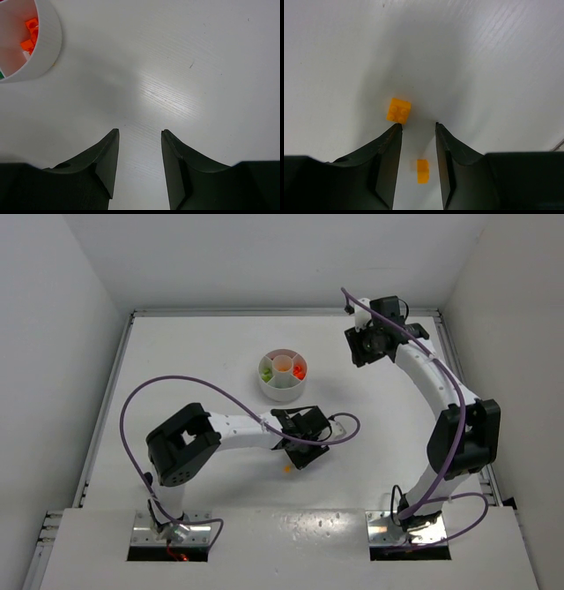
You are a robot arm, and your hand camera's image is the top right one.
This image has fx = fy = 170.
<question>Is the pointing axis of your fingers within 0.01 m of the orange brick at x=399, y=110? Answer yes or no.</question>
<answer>No.</answer>
